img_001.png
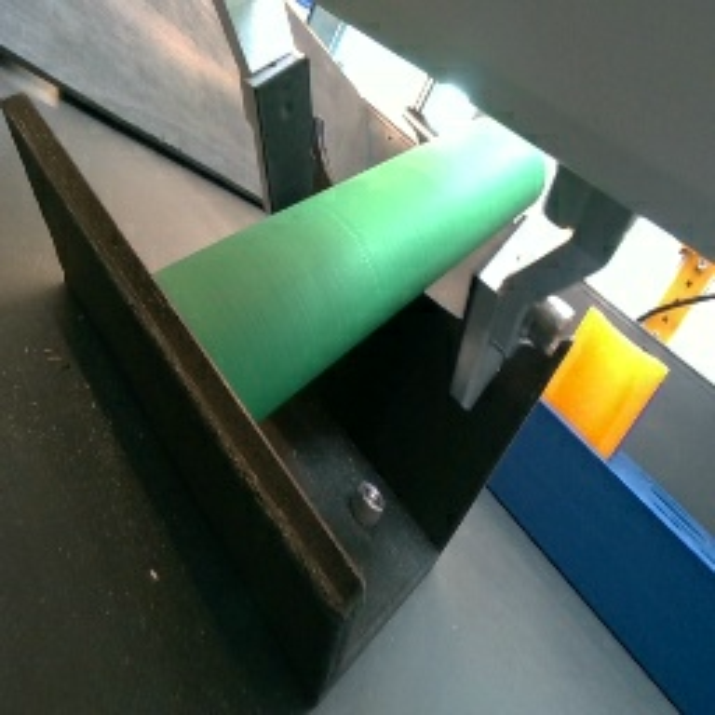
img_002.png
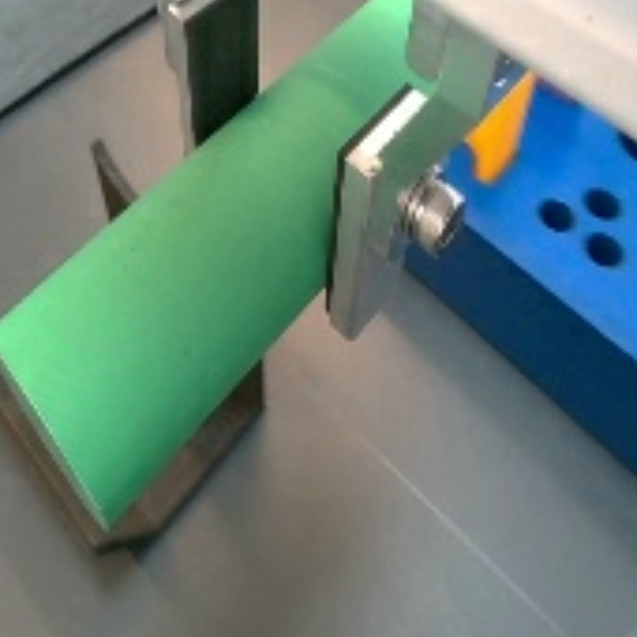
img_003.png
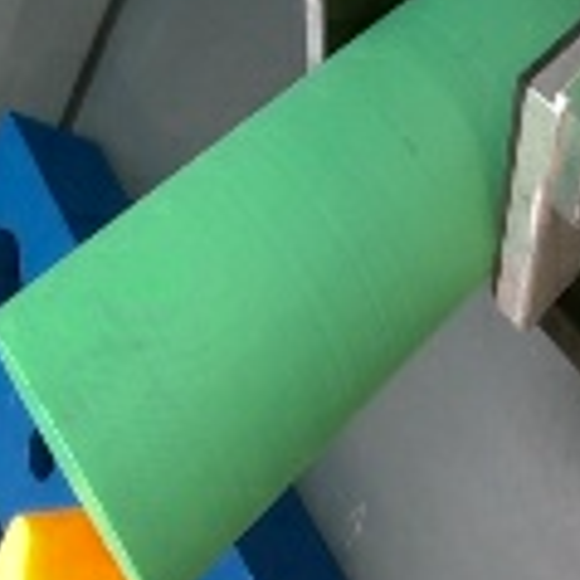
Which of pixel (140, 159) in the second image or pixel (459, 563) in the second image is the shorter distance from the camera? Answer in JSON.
{"answer": "pixel (459, 563) in the second image"}

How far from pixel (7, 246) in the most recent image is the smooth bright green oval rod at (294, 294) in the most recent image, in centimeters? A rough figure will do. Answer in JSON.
{"answer_cm": 30}

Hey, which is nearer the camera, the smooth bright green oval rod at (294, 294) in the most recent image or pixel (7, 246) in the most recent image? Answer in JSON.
{"answer": "smooth bright green oval rod at (294, 294) in the most recent image"}

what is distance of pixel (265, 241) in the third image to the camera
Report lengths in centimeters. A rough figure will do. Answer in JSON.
{"answer_cm": 12}

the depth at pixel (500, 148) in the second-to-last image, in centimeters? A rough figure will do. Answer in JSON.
{"answer_cm": 33}

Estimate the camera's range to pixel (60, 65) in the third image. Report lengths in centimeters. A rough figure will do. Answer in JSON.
{"answer_cm": 41}

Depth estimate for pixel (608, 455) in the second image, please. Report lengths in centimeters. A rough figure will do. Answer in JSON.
{"answer_cm": 31}

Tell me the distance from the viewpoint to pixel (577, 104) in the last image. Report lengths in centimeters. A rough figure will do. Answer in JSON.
{"answer_cm": 11}

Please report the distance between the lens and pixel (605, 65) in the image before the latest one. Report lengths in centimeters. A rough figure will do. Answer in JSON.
{"answer_cm": 6}

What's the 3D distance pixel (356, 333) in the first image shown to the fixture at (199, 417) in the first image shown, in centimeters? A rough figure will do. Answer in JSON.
{"answer_cm": 6}

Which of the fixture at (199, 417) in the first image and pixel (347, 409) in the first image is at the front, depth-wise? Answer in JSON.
{"answer": "fixture at (199, 417) in the first image"}

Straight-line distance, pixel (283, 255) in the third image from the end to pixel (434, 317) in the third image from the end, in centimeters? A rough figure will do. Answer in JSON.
{"answer_cm": 7}

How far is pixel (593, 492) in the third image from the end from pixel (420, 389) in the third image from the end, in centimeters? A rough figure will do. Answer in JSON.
{"answer_cm": 14}

